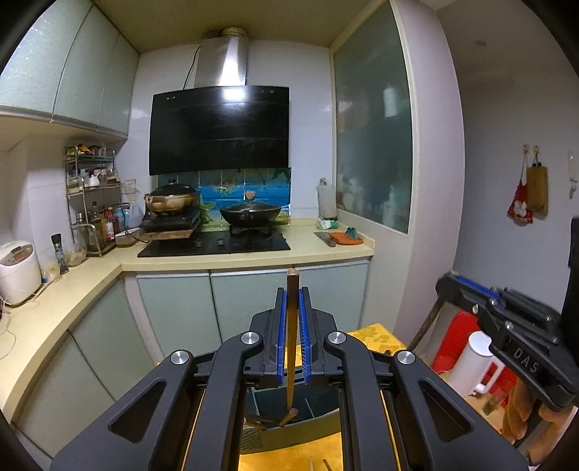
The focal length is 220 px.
the spot at pixel (307, 241) minus the spot at pixel (267, 364) depth (cm):
105.1
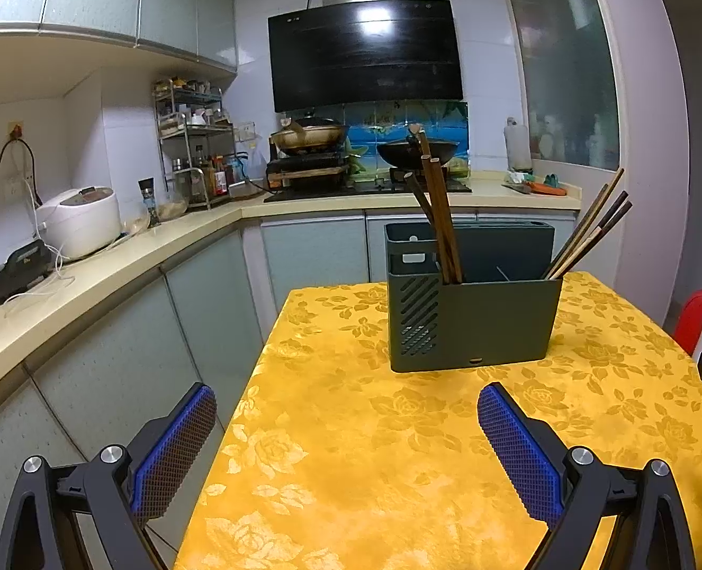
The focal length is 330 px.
the spot at pixel (427, 121) minus the spot at pixel (532, 307) depth (cm):
102.2
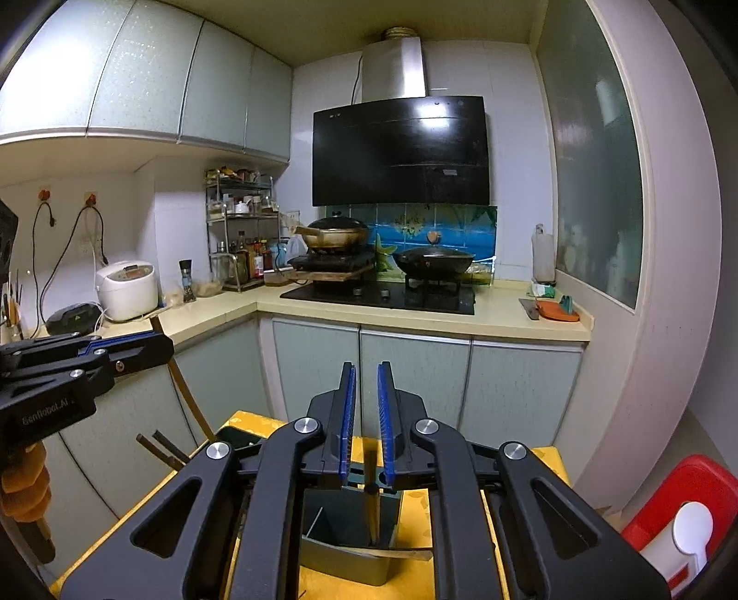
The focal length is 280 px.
the spot at pixel (308, 169) minus the spot at pixel (164, 469) depth (cm):
80.8
